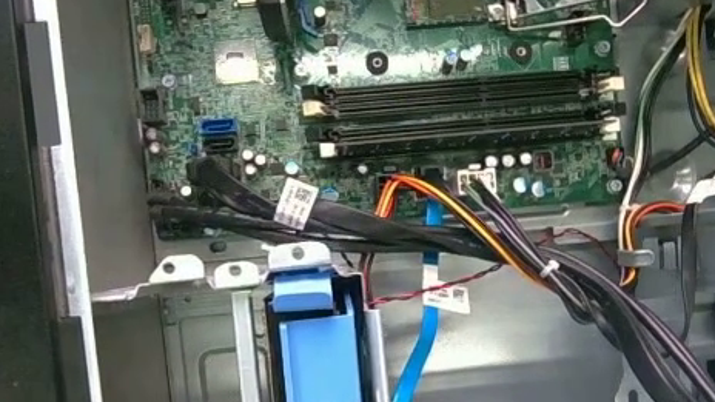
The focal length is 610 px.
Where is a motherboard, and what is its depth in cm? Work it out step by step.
Location: (324, 39)
Edge pixels: (136, 53), (614, 53)
Apparent span = 614 − 136 = 478 px
Actual span ≈ 24.4 cm
Depth = focal length × actual span ÷ apparent span = 610 × 24.4 ÷ 478 = 31.1 cm
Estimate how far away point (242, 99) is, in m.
0.306
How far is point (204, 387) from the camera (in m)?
0.324
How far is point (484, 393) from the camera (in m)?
0.336
